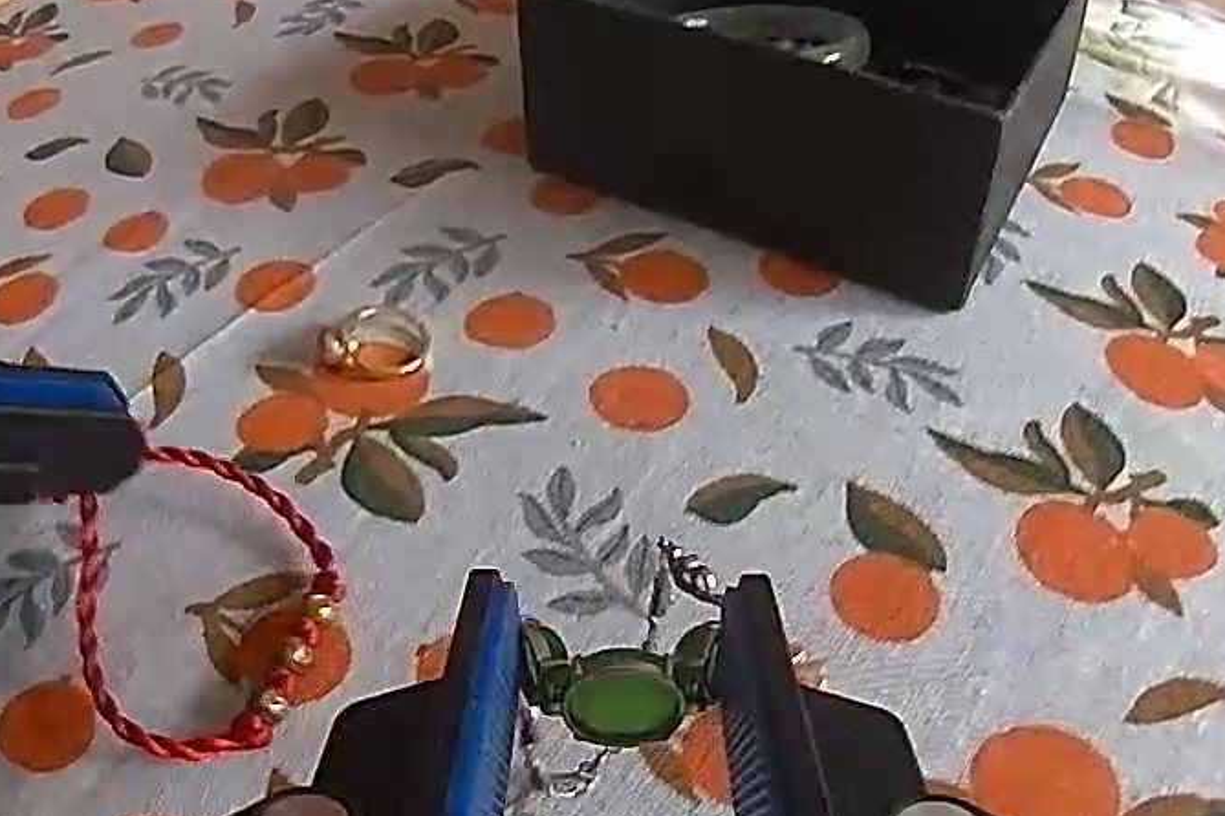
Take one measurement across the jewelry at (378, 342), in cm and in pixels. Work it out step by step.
Physical span ≈ 2.6 cm
Edge pixels: (317, 342), (431, 342)
Apparent span = 431 − 317 = 114 px
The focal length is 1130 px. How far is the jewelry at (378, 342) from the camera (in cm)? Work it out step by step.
Depth = focal length × physical span / apparent span = 1130 × 2.6 / 114 = 25.8 cm
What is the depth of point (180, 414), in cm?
24.0
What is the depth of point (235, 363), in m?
0.252
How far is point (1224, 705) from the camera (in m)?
0.182
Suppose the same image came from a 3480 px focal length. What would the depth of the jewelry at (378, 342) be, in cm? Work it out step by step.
Depth = focal length × physical span / apparent span = 3480 × 2.6 / 114 = 79.4 cm
